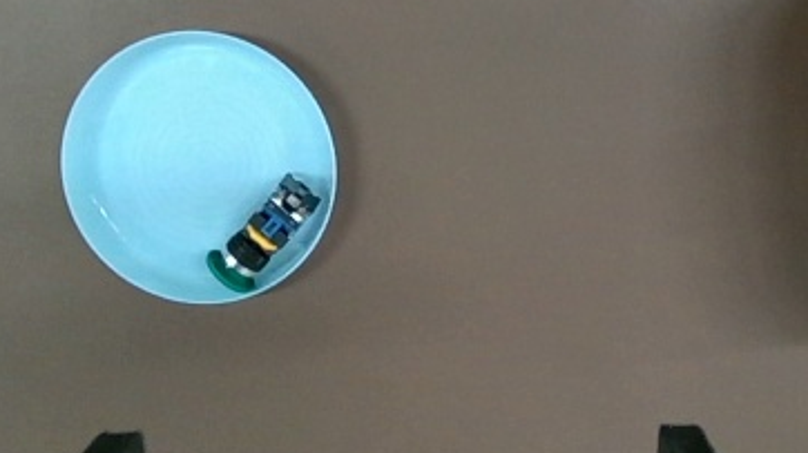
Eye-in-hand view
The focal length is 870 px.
Is the width of the light blue plate at (184, 130) smaller than 40 cm?
[A] No [B] Yes
Answer:
[B] Yes
Horizontal centring check: should the light blue plate at (184, 130) move left or right, with the camera held still?
[A] left [B] right
Answer:
[B] right
